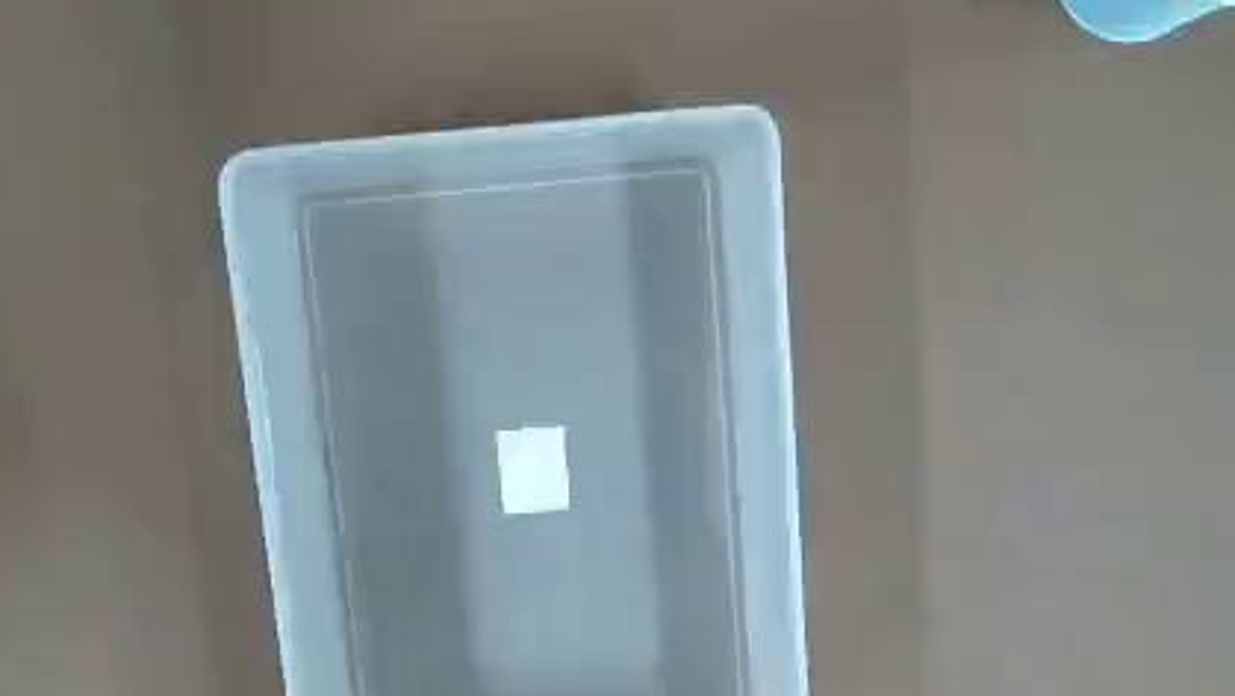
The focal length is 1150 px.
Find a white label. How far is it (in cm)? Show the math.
Pixel: (529, 452)
Opposite edges: (529, 429), (536, 511)
Apparent size = √((536 − 529)² + (511 − 429)²) = 82 px
Physical size ≈ 4.4 cm
Depth = focal length × physical size ÷ apparent size = 1150 × 4.4 ÷ 82 = 61.7 cm
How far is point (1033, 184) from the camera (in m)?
0.581
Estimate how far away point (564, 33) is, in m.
0.572
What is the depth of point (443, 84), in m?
0.576
